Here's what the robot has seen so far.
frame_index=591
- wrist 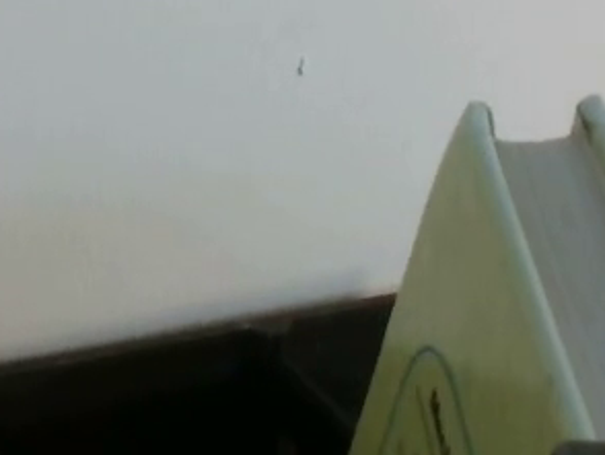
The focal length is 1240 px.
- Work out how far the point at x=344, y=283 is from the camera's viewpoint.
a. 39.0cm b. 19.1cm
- a
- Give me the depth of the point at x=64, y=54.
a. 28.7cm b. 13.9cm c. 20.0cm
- a
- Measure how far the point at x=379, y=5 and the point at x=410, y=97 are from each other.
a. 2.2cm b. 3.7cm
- b
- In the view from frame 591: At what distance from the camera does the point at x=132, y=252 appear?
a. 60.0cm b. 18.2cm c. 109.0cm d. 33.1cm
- d
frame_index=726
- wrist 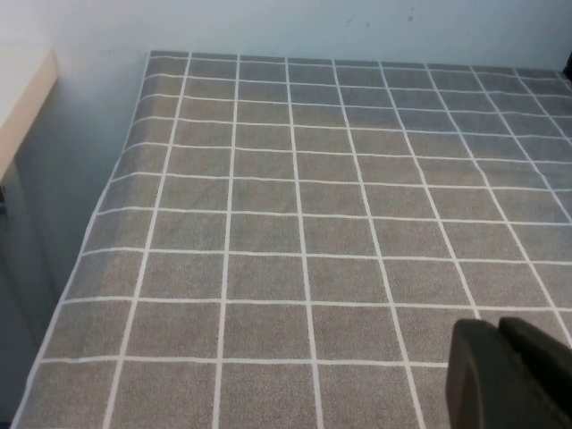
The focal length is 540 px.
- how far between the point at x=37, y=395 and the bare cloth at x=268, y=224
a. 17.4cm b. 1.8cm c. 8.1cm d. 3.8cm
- a
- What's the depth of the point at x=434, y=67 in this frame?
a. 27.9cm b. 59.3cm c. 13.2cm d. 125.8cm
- b
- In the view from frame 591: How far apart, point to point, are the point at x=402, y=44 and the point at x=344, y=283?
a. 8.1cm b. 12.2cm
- a
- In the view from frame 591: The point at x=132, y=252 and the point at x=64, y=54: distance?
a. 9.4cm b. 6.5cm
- b
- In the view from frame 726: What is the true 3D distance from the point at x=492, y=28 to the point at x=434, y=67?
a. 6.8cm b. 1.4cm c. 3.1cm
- a
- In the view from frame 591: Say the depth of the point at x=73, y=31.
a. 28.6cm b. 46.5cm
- a
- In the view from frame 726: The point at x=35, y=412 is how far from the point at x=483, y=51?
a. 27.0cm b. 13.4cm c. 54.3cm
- c
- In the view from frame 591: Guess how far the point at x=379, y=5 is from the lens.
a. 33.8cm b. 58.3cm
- a
